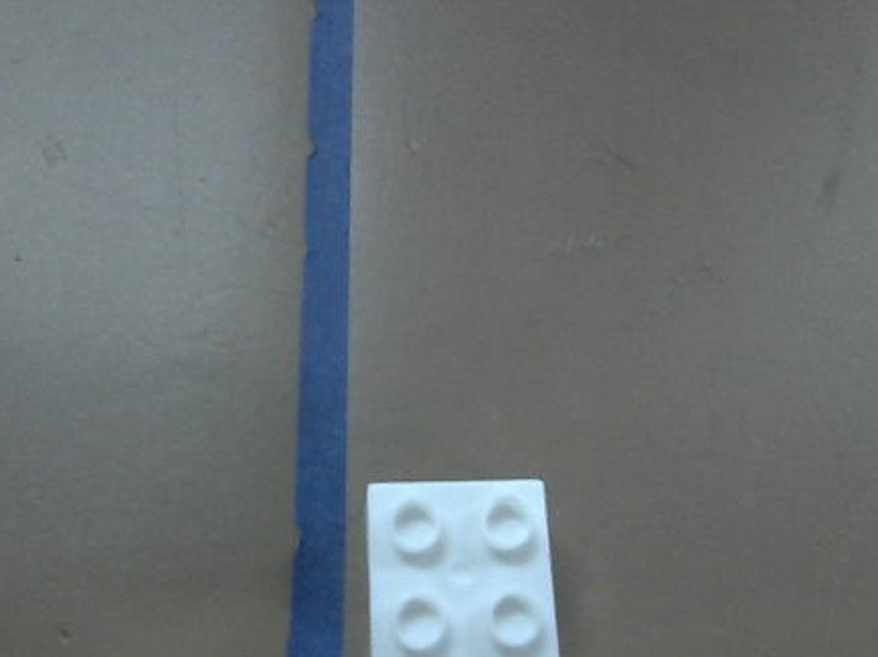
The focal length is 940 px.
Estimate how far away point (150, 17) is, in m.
0.22
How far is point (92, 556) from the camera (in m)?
0.18
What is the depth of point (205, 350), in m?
0.19
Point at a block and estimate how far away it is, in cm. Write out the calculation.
Location: (460, 548)
Edges: (371, 579), (551, 572)
Apparent size = √((551 − 371)² + (579 − 572)²) = 180 px
Physical size ≈ 3.1 cm
Depth = focal length × physical size ÷ apparent size = 940 × 3.1 ÷ 180 = 16.2 cm
